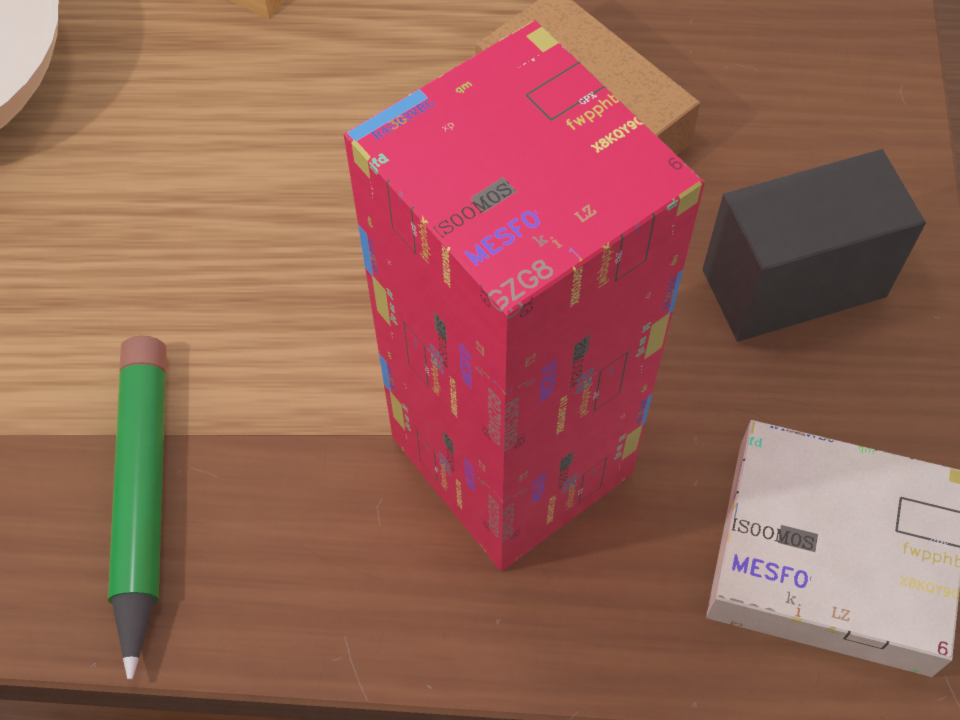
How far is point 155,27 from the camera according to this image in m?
0.627

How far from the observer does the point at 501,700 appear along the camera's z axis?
474 millimetres

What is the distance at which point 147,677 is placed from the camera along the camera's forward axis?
1.572ft

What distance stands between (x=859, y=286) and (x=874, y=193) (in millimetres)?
44

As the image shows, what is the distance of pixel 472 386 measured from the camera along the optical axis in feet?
1.258

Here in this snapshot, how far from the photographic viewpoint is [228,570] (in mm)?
498

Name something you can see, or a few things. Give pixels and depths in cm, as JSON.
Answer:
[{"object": "marker", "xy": [137, 492], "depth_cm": 49.4}]

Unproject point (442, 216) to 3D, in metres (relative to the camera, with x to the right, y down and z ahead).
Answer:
(-0.010, -0.037, 0.335)

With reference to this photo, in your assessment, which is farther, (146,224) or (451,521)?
(146,224)

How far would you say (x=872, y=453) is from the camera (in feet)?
1.615

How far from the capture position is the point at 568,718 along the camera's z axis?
0.472 meters

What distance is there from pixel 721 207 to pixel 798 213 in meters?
0.030

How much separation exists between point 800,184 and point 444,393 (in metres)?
0.186

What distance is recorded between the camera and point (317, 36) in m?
0.624

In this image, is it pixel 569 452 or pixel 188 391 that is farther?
pixel 188 391

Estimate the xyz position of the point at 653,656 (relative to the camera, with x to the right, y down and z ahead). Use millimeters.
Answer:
(65, 111, 481)

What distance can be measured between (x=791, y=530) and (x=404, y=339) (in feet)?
0.549

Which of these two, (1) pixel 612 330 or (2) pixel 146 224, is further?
(2) pixel 146 224
